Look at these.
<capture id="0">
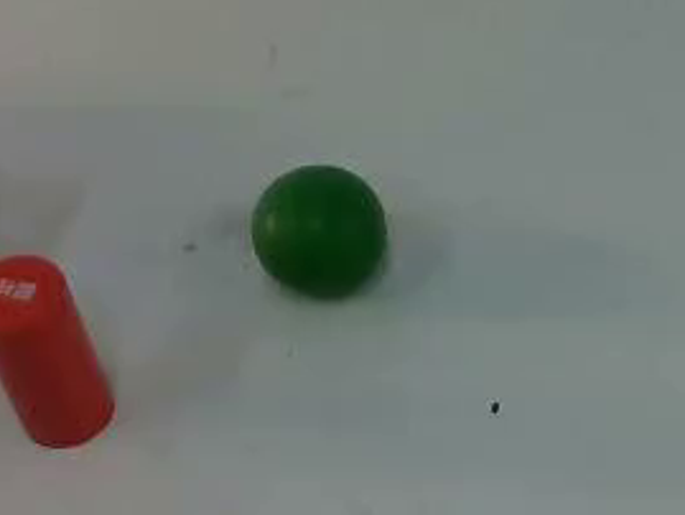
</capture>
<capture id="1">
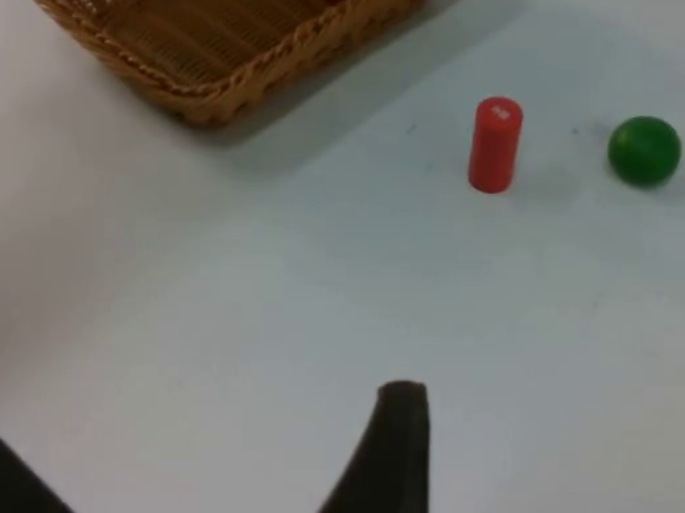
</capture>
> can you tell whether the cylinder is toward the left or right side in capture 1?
Right
